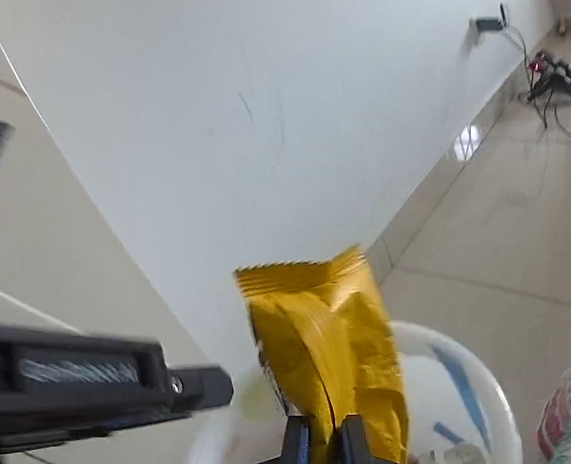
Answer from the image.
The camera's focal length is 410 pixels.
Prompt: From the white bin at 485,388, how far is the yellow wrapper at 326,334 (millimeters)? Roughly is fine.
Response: 106 mm

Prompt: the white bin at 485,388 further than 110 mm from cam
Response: yes

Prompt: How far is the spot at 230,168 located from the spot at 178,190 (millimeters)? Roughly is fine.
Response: 76 mm

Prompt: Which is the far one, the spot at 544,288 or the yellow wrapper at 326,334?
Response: the spot at 544,288

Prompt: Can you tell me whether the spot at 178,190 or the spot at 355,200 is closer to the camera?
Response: the spot at 178,190

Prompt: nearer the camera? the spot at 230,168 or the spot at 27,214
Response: the spot at 27,214

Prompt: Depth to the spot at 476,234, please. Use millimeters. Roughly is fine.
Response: 732 mm

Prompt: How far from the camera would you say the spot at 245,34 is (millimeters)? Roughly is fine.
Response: 477 mm

